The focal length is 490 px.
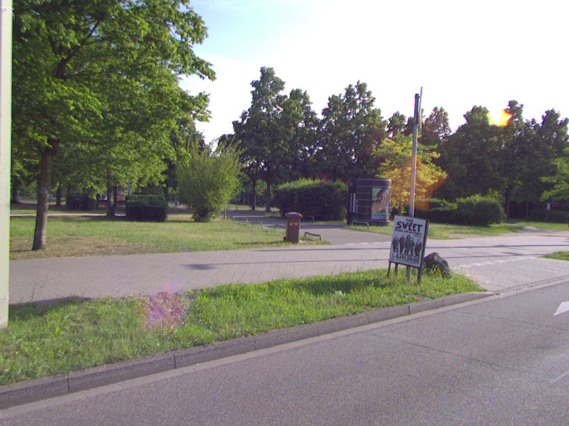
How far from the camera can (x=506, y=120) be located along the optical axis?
2256 inches

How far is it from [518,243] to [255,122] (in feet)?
112

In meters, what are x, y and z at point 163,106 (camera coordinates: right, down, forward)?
(-2.85, -2.41, 11.38)

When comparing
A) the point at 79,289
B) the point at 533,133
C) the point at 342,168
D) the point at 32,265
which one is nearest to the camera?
the point at 79,289

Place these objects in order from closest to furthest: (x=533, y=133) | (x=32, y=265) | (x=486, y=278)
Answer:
1. (x=32, y=265)
2. (x=486, y=278)
3. (x=533, y=133)

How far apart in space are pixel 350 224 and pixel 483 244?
27.6 feet

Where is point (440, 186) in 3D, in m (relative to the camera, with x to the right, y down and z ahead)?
(19.61, -3.20, 63.73)

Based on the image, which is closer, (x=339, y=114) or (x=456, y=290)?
(x=456, y=290)

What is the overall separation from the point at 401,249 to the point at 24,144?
8662 millimetres

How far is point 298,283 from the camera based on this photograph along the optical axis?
803cm

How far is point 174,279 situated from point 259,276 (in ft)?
5.29

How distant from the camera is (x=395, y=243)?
30.8ft

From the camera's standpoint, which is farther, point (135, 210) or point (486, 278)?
point (135, 210)

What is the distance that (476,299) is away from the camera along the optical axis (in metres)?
8.64

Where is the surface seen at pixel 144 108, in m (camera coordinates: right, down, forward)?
(-3.34, -2.40, 11.52)

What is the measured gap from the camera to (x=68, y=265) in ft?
28.2

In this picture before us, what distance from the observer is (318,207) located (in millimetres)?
32388

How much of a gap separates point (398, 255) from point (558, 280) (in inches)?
176

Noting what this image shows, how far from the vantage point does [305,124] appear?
178 ft

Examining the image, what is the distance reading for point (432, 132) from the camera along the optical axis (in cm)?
5464

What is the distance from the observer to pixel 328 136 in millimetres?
59357

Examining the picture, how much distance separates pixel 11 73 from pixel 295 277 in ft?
17.6

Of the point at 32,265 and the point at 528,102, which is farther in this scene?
the point at 528,102
